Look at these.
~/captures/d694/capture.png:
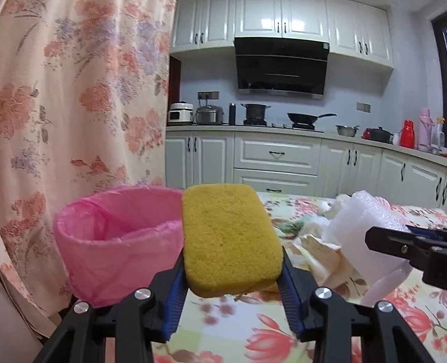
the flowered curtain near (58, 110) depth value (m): 0.335
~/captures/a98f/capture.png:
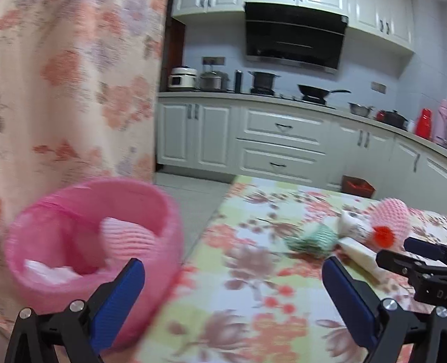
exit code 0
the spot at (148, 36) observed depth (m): 0.486
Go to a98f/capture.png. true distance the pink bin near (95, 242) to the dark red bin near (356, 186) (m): 1.669
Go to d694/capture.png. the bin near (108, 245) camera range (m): 0.212
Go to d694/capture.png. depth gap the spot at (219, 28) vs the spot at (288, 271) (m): 1.710
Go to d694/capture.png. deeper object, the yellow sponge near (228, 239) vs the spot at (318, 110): spot at (318, 110)
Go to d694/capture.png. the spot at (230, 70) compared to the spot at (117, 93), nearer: spot at (117, 93)
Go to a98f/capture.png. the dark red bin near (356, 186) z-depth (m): 1.433
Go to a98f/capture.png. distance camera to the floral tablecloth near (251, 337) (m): 0.177
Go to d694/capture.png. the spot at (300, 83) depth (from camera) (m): 1.956
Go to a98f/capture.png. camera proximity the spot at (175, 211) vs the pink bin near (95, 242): spot at (175, 211)
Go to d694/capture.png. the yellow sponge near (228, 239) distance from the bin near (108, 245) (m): 0.177
